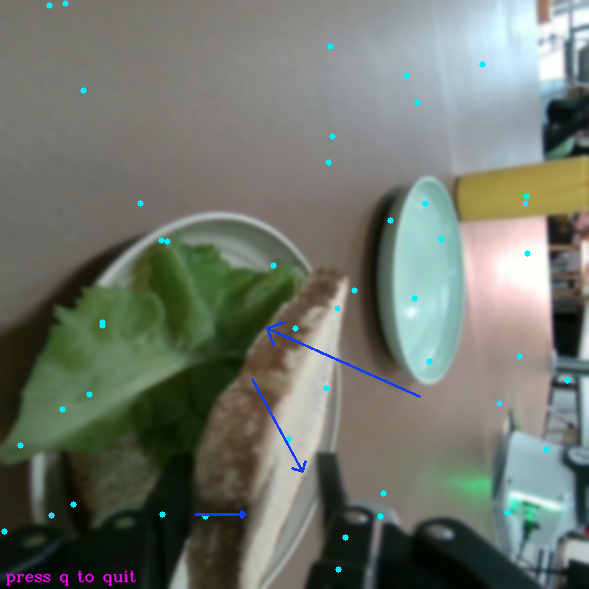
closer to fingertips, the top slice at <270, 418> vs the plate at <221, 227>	top slice
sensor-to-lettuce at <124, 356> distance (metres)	0.174
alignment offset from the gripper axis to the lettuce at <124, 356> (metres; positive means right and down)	[-0.049, -0.040]
